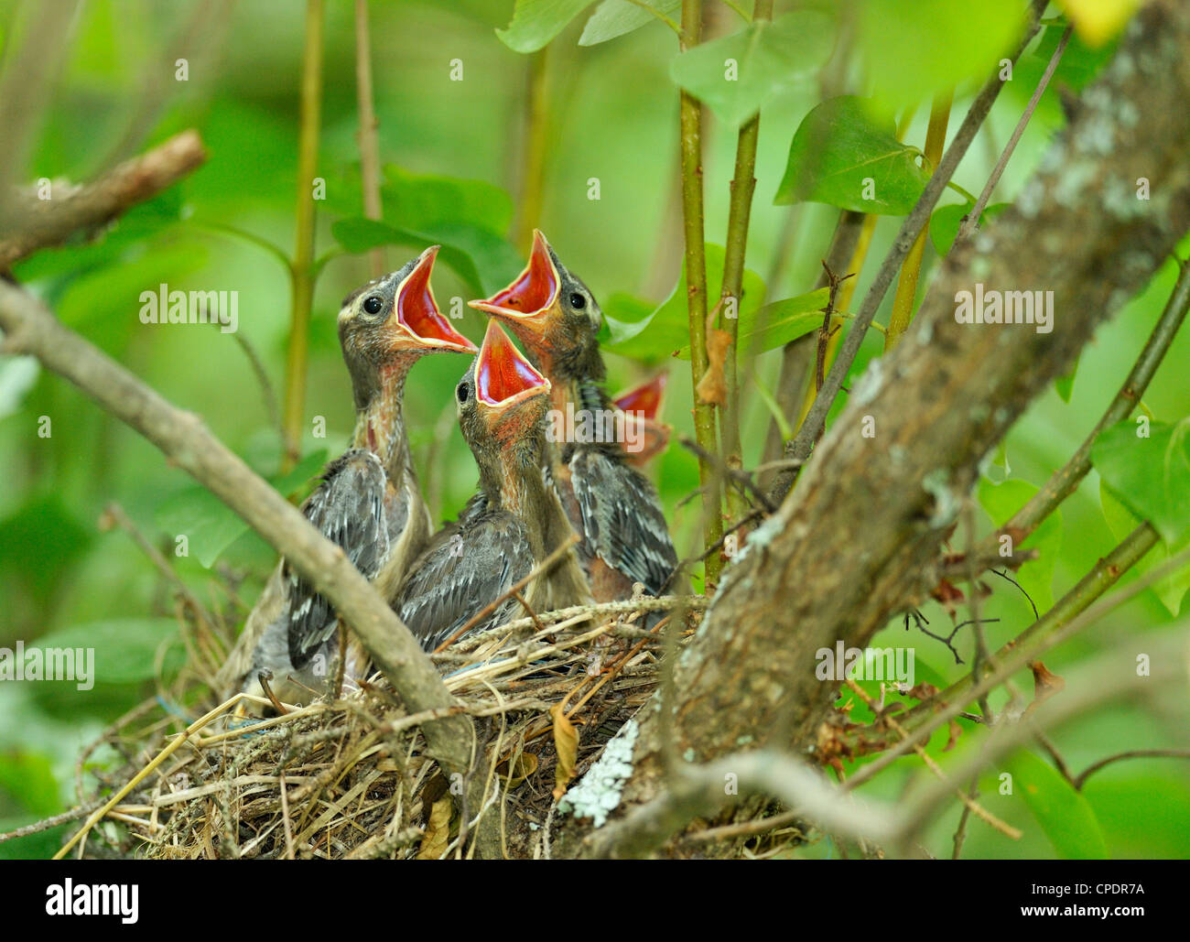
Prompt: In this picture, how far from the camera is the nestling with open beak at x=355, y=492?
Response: 36.0cm

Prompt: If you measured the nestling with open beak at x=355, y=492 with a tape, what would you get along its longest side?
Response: 11.0cm

